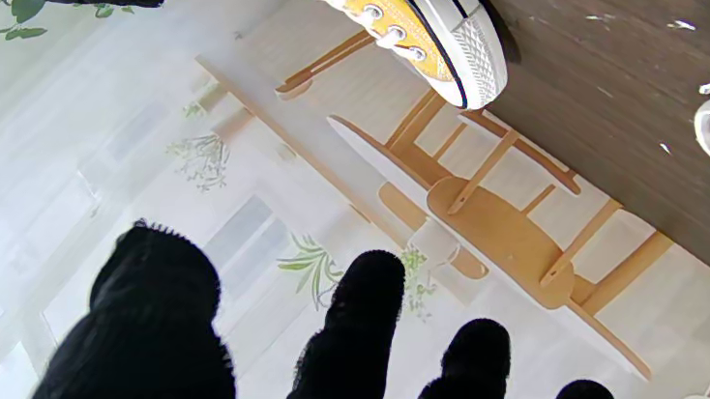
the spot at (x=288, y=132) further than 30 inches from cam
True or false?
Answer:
false
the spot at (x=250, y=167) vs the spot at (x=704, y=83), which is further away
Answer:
the spot at (x=250, y=167)
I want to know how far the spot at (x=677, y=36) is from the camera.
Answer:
6.8 inches
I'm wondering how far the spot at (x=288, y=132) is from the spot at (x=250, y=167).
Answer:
2.3 inches
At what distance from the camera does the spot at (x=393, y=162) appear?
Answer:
20.8 inches
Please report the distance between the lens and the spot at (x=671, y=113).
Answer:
8.9 inches
